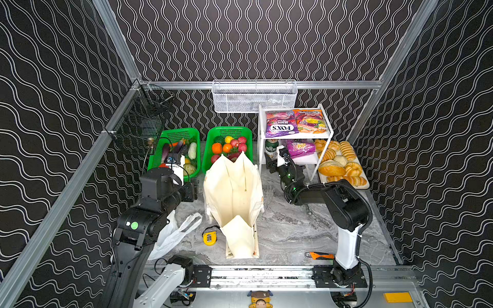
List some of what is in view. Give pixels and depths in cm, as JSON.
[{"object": "purple Fox's candy bag", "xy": [277, 123], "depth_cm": 79.5}, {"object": "cream canvas tote bag", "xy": [233, 193], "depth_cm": 98.9}, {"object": "purple eggplant", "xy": [166, 148], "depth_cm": 116.3}, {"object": "red apple", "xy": [242, 146], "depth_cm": 114.0}, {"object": "black wire basket", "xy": [138, 128], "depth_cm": 95.3}, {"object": "metal base rail", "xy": [199, 277], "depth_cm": 75.5}]
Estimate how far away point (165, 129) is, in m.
1.191
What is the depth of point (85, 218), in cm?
64.3
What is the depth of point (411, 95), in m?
0.779
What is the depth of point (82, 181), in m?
0.594
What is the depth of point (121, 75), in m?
0.835
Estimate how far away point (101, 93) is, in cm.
71.5
